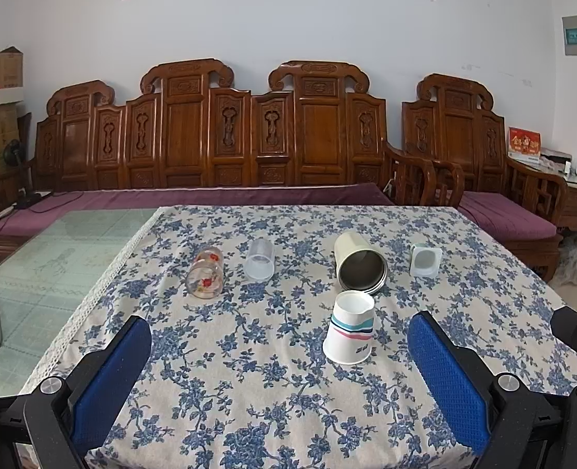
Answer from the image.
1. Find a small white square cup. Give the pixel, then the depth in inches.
(x=425, y=261), 24.5 inches
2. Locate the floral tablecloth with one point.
(x=281, y=419)
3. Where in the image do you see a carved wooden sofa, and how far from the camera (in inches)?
(x=229, y=144), 62.6 inches
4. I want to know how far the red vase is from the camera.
This image doesn't seem to have a red vase in it.
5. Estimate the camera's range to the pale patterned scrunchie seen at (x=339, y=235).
I can't answer that: there isn't a pale patterned scrunchie in the photo.
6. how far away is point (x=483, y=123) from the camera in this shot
Approximately 61.5 inches.
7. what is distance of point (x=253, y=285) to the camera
Somewhere near 23.6 inches.
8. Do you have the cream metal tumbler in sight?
Yes
